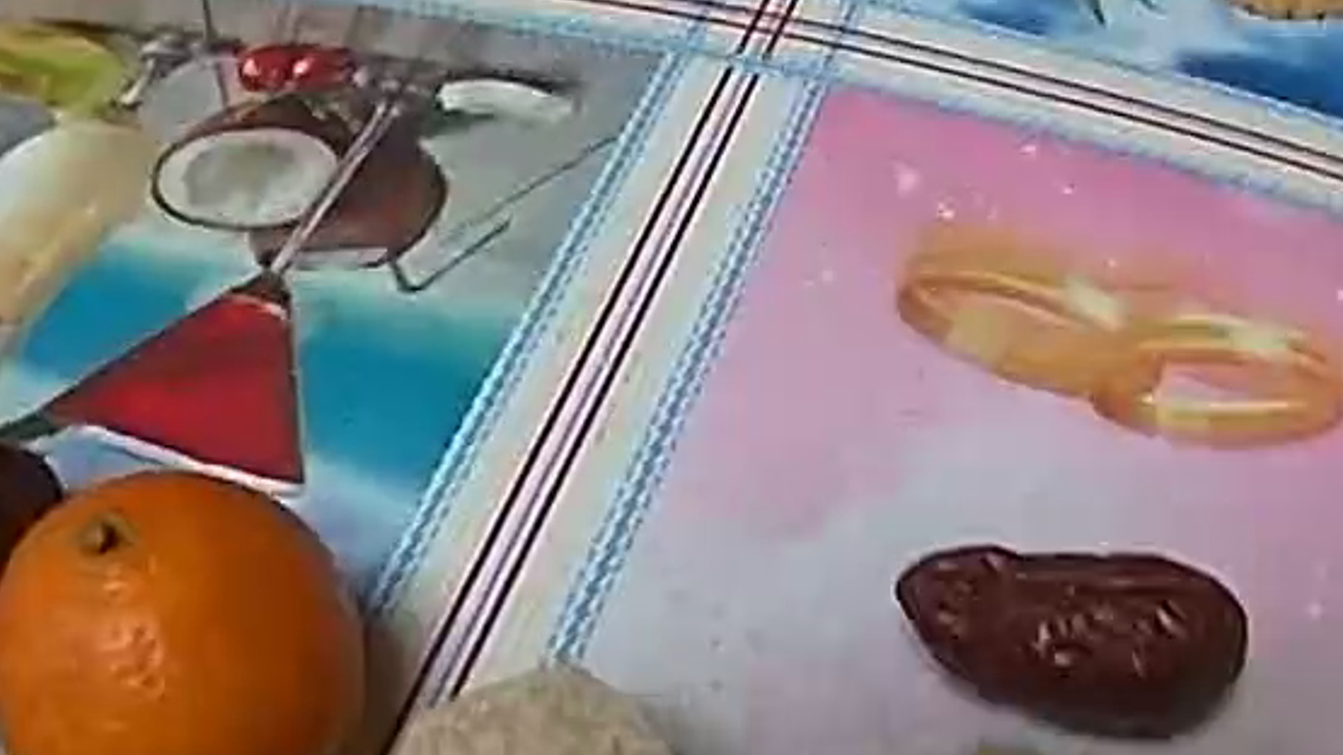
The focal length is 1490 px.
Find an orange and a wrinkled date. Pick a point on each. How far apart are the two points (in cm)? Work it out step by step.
Orange: at (168, 673), depth ≈ 11.3 cm
Wrinkled date: at (1097, 640), depth ≈ 12.3 cm
Offset across the image ≈ 7.8 cm
Depth offset = 12.3 - 11.3 = 1.0 cm
Straight-line distance = √(offset across the image² + depth offset²) = √(7.8² + 1.0²) = 7.9 cm
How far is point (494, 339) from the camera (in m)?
0.166
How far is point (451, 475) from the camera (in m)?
0.155
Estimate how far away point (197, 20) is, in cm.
20.9
